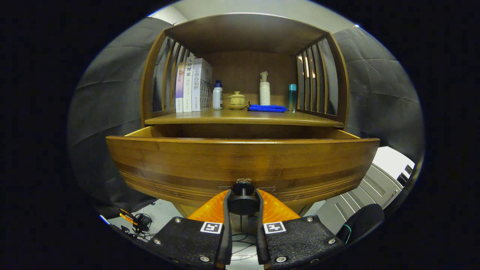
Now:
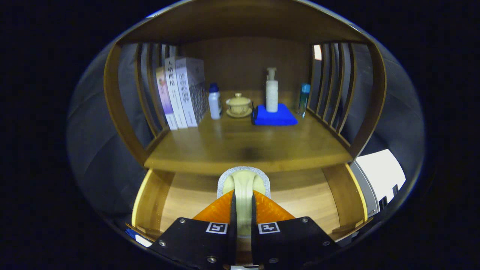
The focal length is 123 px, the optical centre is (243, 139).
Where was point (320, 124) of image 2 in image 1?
[309, 114]
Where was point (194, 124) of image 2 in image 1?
[197, 109]
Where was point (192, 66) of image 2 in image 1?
[205, 66]
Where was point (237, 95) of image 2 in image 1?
[236, 92]
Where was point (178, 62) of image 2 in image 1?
[196, 60]
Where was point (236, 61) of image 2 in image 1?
[237, 70]
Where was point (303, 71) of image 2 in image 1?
[291, 78]
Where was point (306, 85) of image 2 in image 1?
[292, 84]
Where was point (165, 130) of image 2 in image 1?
[172, 109]
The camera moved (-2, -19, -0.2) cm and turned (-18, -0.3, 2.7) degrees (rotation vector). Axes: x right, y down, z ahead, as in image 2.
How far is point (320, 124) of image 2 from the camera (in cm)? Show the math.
In image 1: (309, 114)
Lens distortion: too large to triangulate
Estimated depth ≈ 36.8 cm
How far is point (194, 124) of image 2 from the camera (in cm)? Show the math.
In image 1: (197, 109)
Lens distortion: too large to triangulate
Estimated depth ≈ 36.9 cm
